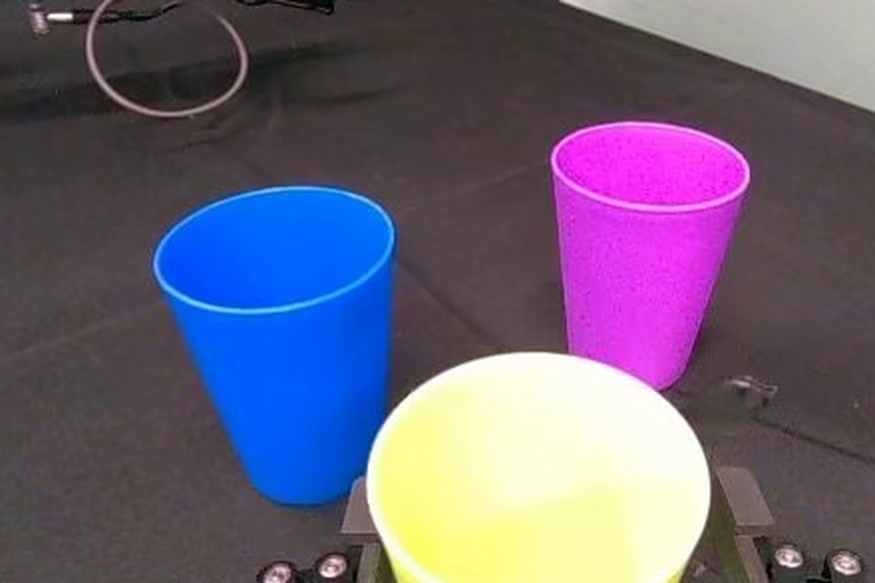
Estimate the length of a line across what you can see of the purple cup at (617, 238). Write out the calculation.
True span ~ 5.3 cm
Opposite edges: (558, 219), (716, 272)
Span in the image = sqrt((716 - 558)**2 + (272 - 219)**2) = 167 px
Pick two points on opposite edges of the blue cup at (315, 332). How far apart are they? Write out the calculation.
True span ~ 5.5 cm
Opposite edges: (203, 383), (390, 299)
Span in the image = sqrt((390 - 203)**2 + (383 - 299)**2) = 205 px
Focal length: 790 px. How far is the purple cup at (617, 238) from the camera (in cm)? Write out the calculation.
Depth = focal length * true span / span in the image = 790 * 5.3 / 167 = 25.1 cm
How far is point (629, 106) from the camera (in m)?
0.501
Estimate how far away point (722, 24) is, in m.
0.891
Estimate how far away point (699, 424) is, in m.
0.268
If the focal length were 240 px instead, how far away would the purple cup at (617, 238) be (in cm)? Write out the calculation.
Depth = focal length * true span / span in the image = 240 * 5.3 / 167 = 7.6 cm
